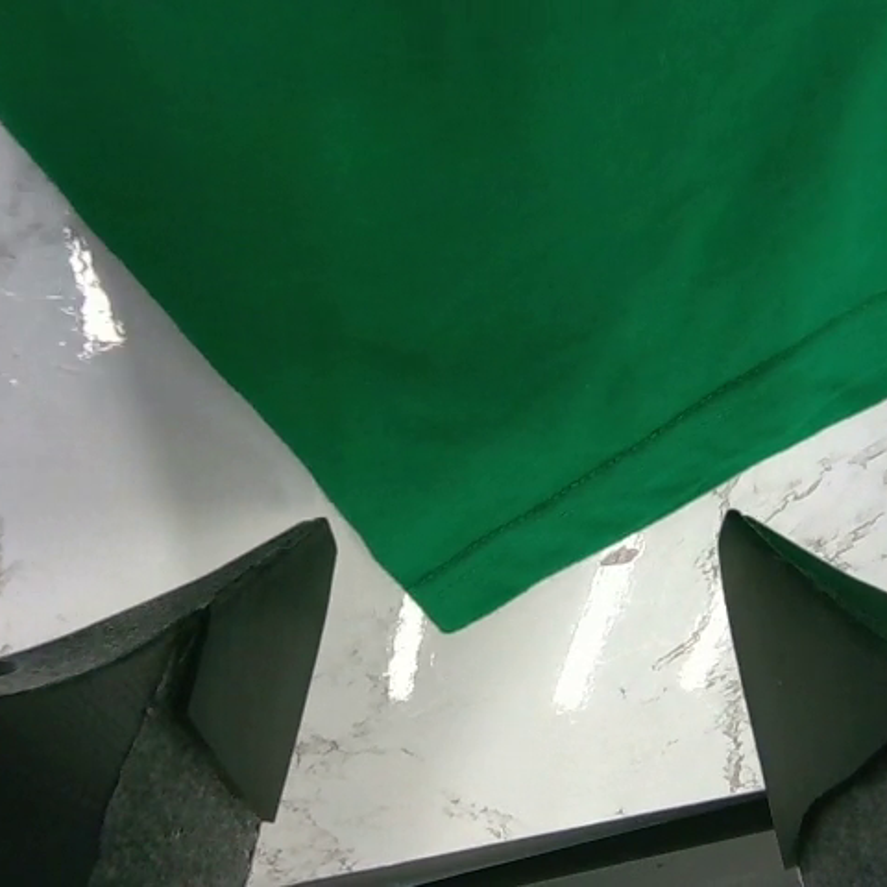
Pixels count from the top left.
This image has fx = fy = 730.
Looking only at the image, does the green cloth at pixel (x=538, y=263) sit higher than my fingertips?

Yes.

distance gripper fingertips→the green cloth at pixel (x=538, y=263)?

5.5 cm.

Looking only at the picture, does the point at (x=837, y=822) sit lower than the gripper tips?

Yes.

